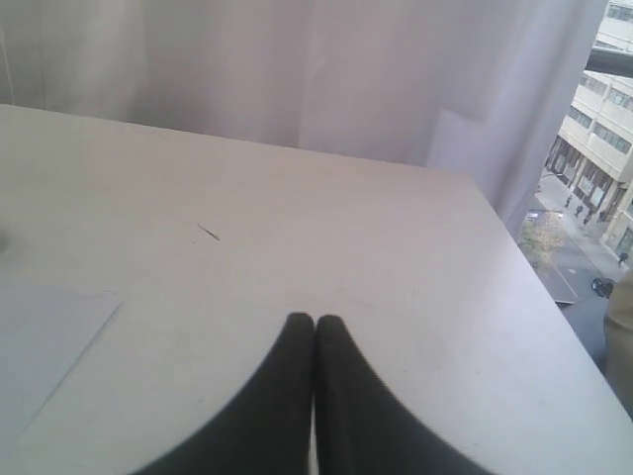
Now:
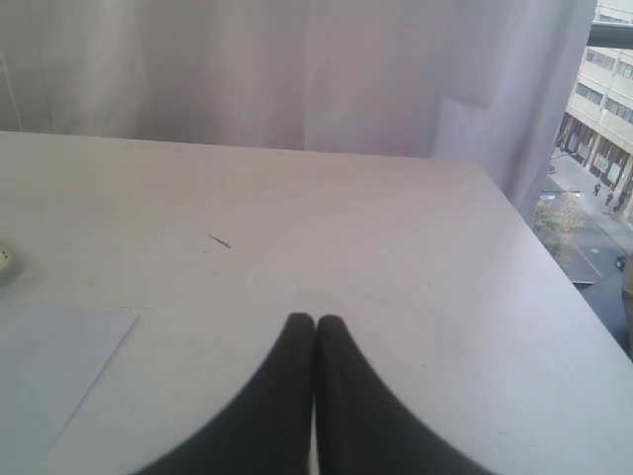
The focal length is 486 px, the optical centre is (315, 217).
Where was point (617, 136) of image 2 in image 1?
[603, 160]
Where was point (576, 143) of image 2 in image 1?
[562, 165]
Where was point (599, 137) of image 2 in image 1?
[586, 160]
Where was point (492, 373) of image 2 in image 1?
[472, 385]
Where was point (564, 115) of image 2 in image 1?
[556, 136]
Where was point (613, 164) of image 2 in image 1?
[597, 188]
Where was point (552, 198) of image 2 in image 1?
[535, 216]
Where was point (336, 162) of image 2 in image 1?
[330, 164]
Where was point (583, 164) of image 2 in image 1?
[567, 185]
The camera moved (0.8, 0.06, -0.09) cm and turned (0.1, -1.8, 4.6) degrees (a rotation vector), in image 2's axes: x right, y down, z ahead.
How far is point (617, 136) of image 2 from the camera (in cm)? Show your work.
Same point in image 1: (603, 160)
Lens distortion: small
With the camera's turn undone = (603, 160) rotated by (-0.1, 1.8, -4.6) degrees = (618, 136)
Shift in x = 618 − 617 = 1 px, too small to triangulate
Depth by eye ≈ 245.4 cm
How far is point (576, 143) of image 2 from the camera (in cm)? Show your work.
Same point in image 1: (562, 165)
Lens distortion: small
With the camera's turn undone = (562, 165) rotated by (-0.1, 1.8, -4.6) degrees = (576, 144)
Shift in y = 144 − 143 = 1 px, too small to triangulate
Depth by eye ≈ 274.4 cm
